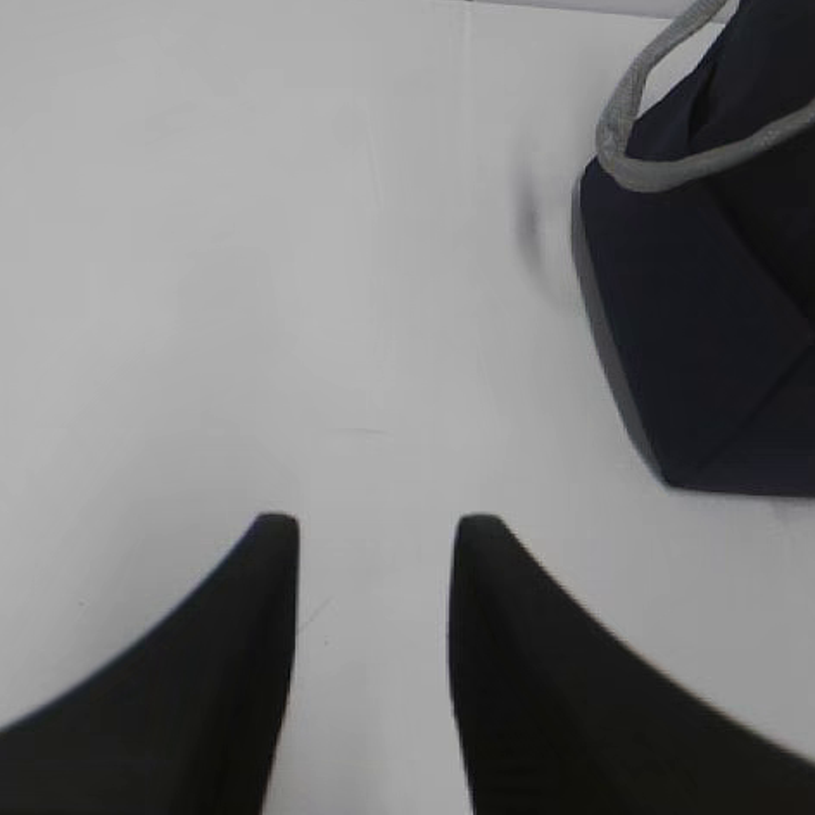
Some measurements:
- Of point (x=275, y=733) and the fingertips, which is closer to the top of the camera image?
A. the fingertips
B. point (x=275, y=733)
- A. the fingertips
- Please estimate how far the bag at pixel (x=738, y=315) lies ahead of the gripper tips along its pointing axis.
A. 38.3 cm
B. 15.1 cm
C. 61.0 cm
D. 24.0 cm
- D. 24.0 cm
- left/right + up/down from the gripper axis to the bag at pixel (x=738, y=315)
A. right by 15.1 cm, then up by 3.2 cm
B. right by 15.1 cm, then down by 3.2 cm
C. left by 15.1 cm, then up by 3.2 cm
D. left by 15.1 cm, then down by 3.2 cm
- B. right by 15.1 cm, then down by 3.2 cm
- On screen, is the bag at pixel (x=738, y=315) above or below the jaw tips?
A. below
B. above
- B. above
